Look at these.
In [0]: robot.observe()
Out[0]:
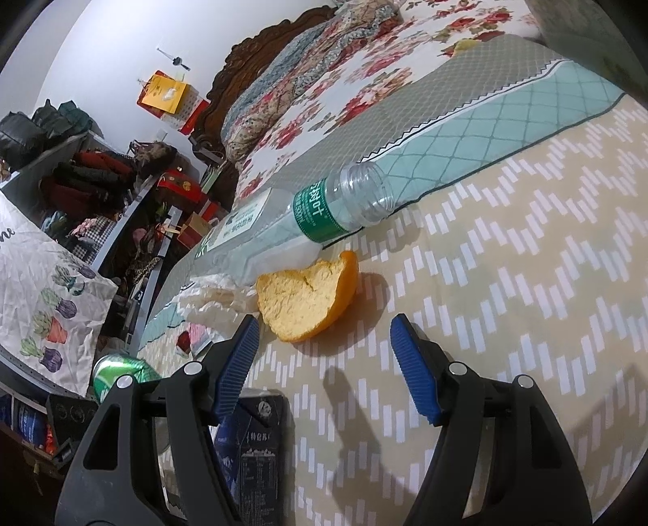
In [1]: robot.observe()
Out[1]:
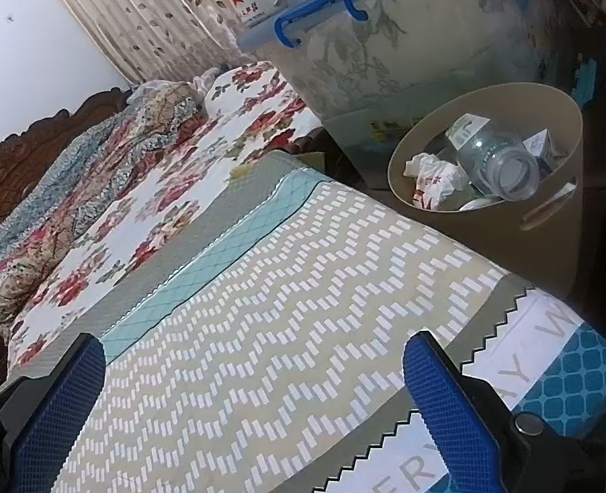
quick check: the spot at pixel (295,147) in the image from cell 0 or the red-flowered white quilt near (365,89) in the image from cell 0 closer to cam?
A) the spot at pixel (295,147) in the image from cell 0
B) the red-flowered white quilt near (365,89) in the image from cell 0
B
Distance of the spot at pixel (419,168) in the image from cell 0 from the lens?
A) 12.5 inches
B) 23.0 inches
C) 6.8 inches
C
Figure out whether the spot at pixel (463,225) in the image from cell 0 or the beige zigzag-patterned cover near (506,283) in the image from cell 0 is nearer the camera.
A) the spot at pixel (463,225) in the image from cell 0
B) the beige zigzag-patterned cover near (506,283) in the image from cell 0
B
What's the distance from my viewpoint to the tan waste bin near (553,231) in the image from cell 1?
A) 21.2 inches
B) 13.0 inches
B
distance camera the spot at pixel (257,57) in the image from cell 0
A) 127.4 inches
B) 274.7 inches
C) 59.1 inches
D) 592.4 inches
C
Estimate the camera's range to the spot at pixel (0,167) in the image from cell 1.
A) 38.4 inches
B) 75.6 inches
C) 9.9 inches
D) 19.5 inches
B
